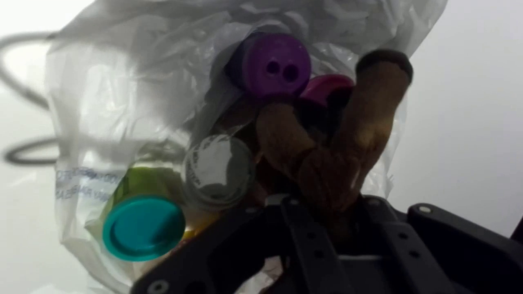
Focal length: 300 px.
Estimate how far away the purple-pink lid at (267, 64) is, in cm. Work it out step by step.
Physical span ≈ 4.4 cm
Edge pixels: (242, 66), (310, 62)
Span in pixels = sqrt((310 - 242)^2 + (66 - 62)^2) = 68 px
Depth = focal length * physical span / span in pixels = 300 * 4.4 / 68 = 19.4 cm
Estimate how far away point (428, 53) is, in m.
0.302
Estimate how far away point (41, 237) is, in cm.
23.0
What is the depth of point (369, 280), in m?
0.087
